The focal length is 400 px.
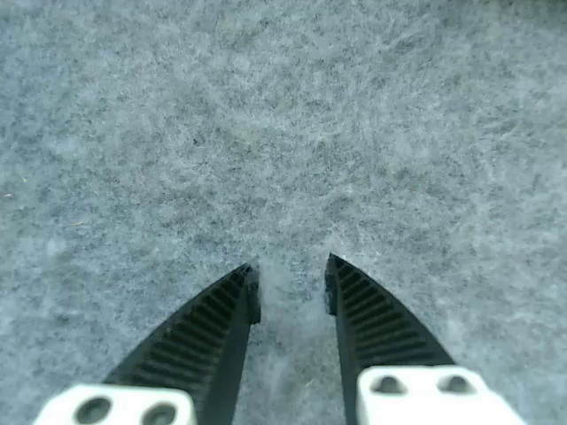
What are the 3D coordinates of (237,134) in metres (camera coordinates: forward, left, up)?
(0.134, 0.015, 0.026)

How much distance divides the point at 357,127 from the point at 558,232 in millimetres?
71

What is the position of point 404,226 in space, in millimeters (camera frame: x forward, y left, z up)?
(128, -39, -5)

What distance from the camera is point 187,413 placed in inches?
2.71

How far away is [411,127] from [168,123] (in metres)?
0.081

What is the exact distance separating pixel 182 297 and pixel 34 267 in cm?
5.1

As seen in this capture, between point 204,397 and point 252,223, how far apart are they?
6.3 centimetres

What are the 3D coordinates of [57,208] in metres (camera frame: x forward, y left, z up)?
(0.135, 0.076, 0.001)

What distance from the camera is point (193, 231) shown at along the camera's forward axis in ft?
0.432

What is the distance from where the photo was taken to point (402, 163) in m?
0.130

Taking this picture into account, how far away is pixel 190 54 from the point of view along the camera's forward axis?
0.138 m

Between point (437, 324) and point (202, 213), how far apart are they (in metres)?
0.082

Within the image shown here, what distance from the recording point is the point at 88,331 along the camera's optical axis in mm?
130

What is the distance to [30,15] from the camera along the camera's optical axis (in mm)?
143

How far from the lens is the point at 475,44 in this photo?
133 mm

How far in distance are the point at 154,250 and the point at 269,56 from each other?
76mm

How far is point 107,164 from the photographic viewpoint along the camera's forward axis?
13.6cm

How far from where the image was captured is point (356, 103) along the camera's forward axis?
0.437 ft
